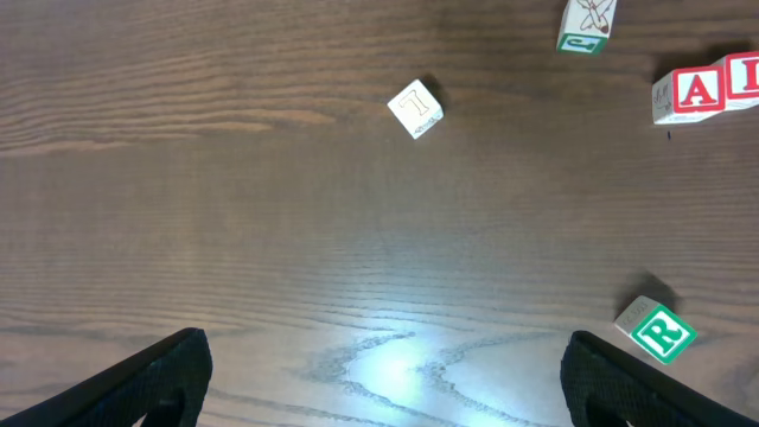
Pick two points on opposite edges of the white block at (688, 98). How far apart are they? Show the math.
Physical size ≈ 3.7 cm
Opposite edges: (686, 69), (690, 123)
Apparent size = √((690 − 686)² + (123 − 69)²) = 54 px
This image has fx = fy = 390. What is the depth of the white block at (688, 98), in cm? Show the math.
Depth = focal length × physical size / apparent size = 390 × 3.7 / 54 = 26.7 cm
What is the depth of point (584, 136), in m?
0.29
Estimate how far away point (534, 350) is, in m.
0.30
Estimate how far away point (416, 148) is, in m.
0.32
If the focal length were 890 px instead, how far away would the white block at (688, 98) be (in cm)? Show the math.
Depth = focal length × physical size / apparent size = 890 × 3.7 / 54 = 61.0 cm
